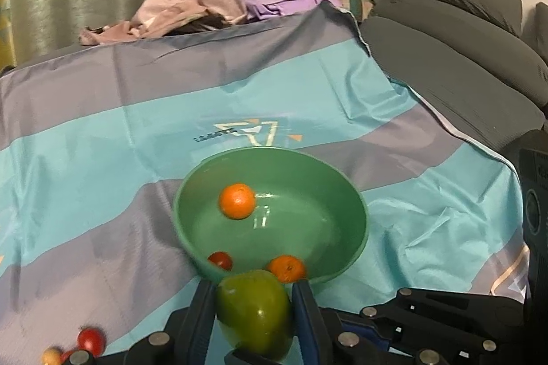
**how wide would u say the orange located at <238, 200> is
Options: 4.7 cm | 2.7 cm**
4.7 cm

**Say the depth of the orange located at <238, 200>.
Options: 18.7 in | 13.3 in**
13.3 in

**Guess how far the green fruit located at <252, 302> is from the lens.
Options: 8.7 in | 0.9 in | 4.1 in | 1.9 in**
4.1 in

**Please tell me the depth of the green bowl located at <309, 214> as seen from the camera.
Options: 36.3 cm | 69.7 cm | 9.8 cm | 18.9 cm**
36.3 cm

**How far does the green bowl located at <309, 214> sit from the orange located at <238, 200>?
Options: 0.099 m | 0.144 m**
0.099 m

